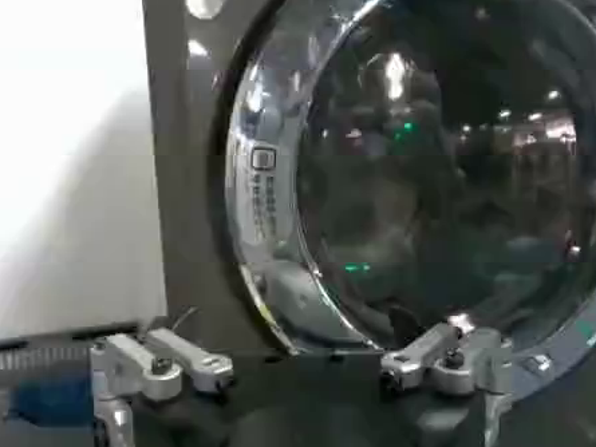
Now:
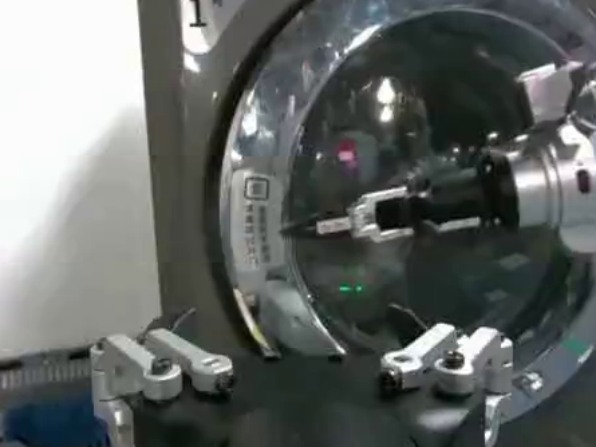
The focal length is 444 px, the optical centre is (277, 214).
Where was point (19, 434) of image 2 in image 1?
[24, 412]
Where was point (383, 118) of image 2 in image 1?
[392, 94]
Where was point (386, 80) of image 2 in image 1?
[395, 53]
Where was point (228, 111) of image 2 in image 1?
[233, 80]
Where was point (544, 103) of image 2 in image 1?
moved
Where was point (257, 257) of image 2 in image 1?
[264, 230]
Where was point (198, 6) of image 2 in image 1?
out of view
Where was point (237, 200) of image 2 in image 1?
[244, 170]
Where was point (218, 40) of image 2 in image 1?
[224, 5]
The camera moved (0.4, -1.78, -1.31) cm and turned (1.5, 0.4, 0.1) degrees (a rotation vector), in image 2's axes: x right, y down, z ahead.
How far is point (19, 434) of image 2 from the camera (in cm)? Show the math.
In image 1: (24, 412)
Lens distortion: small
Corrected for the turn = (24, 412) rotated by (-1.5, -0.4, -0.1) degrees = (17, 427)
Parallax in y = 427 − 434 = -7 px, too small to triangulate
Depth ≈ 81.6 cm
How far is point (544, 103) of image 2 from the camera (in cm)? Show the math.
In image 1: it moved, so can't triangulate
Depth ≈ 33.7 cm
